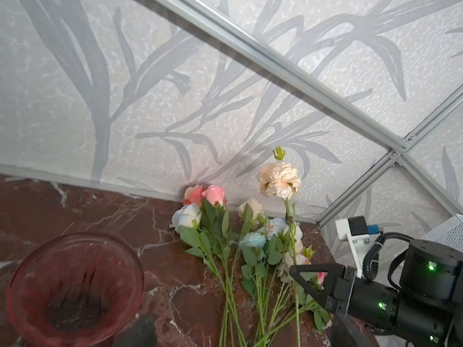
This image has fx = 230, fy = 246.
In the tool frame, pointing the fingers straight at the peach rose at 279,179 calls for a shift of 3 inches to the right and 4 inches down.
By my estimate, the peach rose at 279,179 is 20 inches from the camera.
